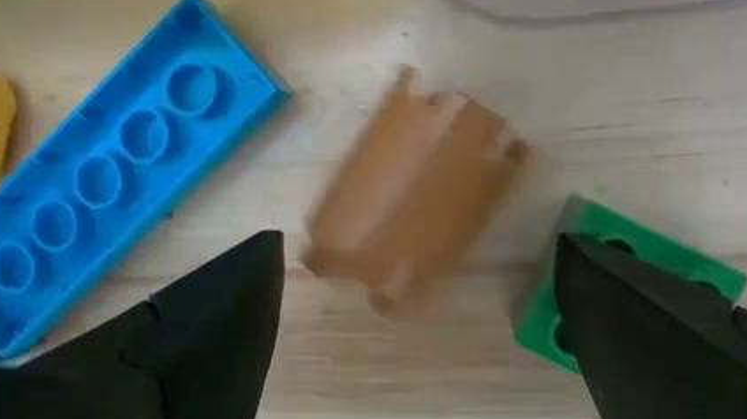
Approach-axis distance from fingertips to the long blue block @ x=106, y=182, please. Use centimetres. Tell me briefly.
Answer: 2.6 cm more.
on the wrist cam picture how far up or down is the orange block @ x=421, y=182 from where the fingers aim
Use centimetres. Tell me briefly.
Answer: About 1.6 cm up.
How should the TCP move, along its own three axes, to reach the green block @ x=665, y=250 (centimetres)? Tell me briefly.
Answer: Move 4.1 cm right, 0.5 cm up and 0.8 cm back.
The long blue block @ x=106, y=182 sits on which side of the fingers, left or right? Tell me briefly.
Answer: Left, no doubt.
